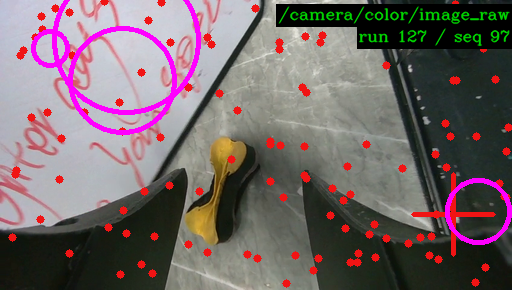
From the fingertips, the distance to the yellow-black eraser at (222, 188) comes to 3 cm.
